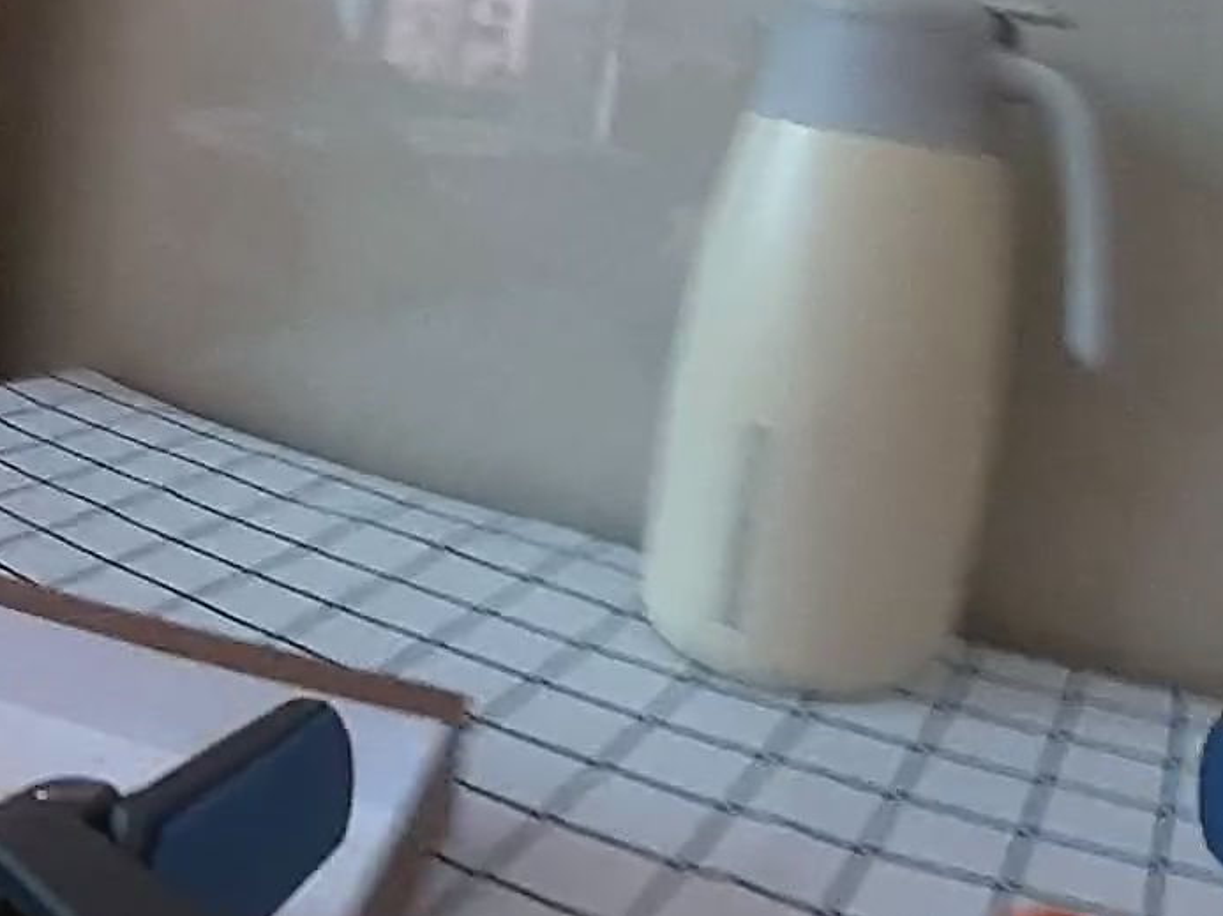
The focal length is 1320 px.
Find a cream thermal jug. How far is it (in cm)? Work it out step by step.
Pixel: (826, 442)
Edges: (800, 685), (980, 4)
Apparent size = √((980 - 800)² + (685 - 4)²) = 704 px
Physical size ≈ 26.8 cm
Depth = focal length × physical size / apparent size = 1320 × 26.8 / 704 = 50.2 cm
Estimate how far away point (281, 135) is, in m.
0.694
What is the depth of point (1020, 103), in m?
0.513
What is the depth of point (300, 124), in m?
0.689
